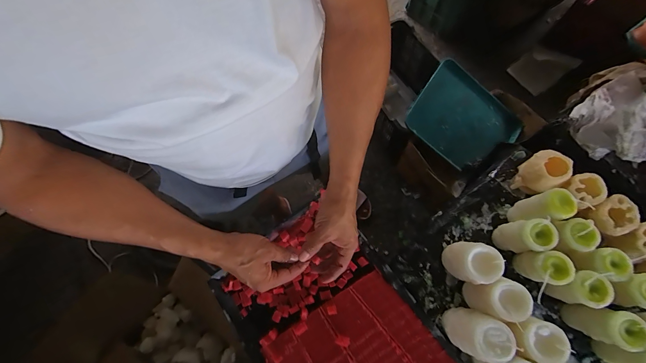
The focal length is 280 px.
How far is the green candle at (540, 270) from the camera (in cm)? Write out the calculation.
Edges: (512, 260), (575, 271)
Physical span ~ 11.0 cm
Span in pixels = sqrt((575 - 512)**2 + (271 - 260)**2) = 64 px
Distance from the camera = focal length * physical span / span in pixels = 280 * 11.0 / 64 = 48.1 cm
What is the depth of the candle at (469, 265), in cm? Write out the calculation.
Edges: (441, 260), (504, 265)
Physical span ~ 11.2 cm
Span in pixels = sqrt((504 - 441)**2 + (265 - 260)**2) = 63 px
Distance from the camera = focal length * physical span / span in pixels = 280 * 11.2 / 63 = 49.8 cm
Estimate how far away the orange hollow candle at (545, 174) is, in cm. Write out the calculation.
Edges: (510, 186), (573, 163)
Physical span ~ 13.4 cm
Span in pixels = sqrt((573 - 510)**2 + (186 - 163)**2) = 67 px
Distance from the camera = focal length * physical span / span in pixels = 280 * 13.4 / 67 = 56.0 cm
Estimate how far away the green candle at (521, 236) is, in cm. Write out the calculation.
Edges: (491, 239), (558, 233)
Physical span ~ 12.2 cm
Span in pixels = sqrt((558 - 491)**2 + (239 - 233)**2) = 67 px
Distance from the camera = focal length * physical span / span in pixels = 280 * 12.2 / 67 = 51.0 cm
